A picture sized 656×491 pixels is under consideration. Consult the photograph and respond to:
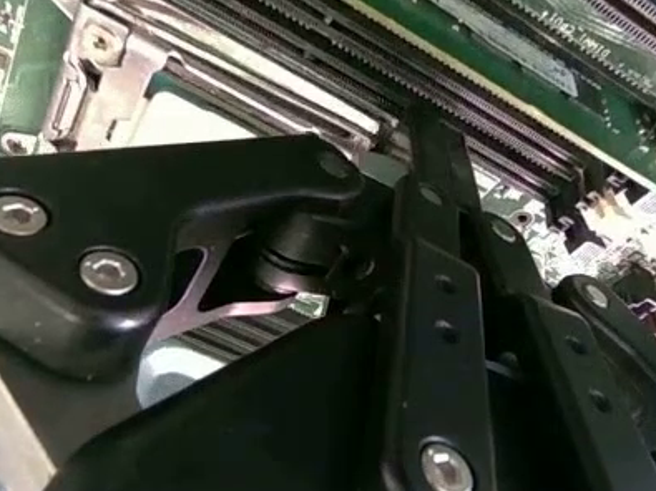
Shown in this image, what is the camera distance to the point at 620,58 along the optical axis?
13.6 centimetres

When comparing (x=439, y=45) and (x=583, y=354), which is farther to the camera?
(x=439, y=45)

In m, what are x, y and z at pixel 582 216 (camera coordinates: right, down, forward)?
(0.061, -0.007, 0.153)

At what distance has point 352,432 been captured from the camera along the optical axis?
72mm

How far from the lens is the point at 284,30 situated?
0.465 feet

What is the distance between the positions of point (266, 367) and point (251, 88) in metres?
0.095

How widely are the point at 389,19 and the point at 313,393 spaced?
63 mm

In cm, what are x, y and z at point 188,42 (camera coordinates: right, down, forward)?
(-3.1, -4.6, 14.8)

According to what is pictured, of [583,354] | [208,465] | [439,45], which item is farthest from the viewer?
[439,45]

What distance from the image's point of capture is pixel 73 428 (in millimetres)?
69

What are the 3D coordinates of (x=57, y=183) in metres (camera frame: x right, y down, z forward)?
(-0.033, -0.008, 0.081)

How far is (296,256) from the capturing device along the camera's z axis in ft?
0.357

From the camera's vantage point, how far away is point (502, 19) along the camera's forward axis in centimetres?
12.6

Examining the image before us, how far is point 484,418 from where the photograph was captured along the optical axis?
7.2cm

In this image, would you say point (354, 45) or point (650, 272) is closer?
point (354, 45)

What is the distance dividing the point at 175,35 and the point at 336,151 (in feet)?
0.188

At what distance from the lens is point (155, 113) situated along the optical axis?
160 millimetres

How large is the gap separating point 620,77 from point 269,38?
78mm

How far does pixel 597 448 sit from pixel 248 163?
0.062 metres

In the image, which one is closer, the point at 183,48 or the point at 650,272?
the point at 183,48

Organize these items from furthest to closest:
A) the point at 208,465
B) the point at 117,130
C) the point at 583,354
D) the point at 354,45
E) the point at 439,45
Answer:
the point at 117,130
the point at 354,45
the point at 439,45
the point at 583,354
the point at 208,465

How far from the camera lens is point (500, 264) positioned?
0.108m

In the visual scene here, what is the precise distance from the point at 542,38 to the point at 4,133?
143 mm
